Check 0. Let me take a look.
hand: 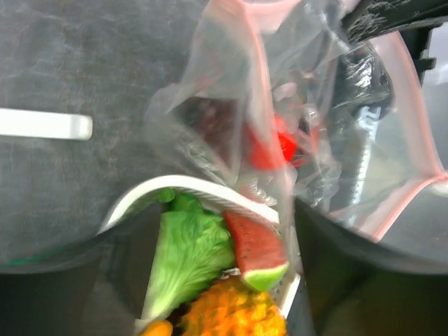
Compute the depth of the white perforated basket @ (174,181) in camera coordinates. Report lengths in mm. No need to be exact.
311
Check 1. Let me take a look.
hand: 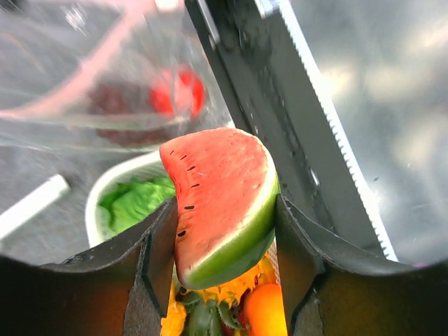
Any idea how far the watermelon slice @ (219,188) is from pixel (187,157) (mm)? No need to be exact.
42
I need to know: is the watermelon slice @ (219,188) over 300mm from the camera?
No.
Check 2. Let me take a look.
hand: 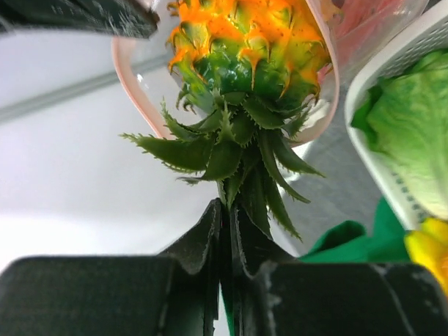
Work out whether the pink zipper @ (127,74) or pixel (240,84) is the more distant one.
pink zipper @ (127,74)
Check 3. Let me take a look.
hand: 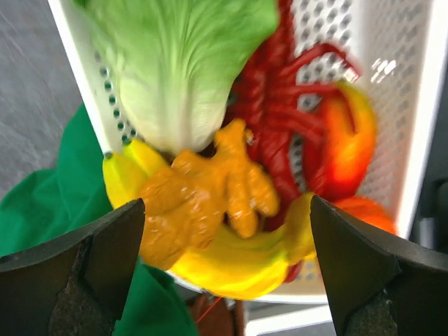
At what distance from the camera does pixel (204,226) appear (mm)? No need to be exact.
212
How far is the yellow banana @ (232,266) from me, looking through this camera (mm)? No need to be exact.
229
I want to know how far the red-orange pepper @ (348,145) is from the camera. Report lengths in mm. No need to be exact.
224
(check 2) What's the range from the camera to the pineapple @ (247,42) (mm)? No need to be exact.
135
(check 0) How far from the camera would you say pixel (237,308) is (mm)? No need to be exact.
290
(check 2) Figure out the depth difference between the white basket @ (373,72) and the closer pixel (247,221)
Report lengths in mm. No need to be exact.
167
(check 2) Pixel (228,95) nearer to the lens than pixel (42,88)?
Yes.
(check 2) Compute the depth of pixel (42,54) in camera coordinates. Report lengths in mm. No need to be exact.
660
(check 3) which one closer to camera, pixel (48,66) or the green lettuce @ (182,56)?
green lettuce @ (182,56)
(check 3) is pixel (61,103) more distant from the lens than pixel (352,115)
Yes.
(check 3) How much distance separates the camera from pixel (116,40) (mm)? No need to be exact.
183
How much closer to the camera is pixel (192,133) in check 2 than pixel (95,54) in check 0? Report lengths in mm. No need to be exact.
224
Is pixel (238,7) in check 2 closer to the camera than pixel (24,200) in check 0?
Yes.
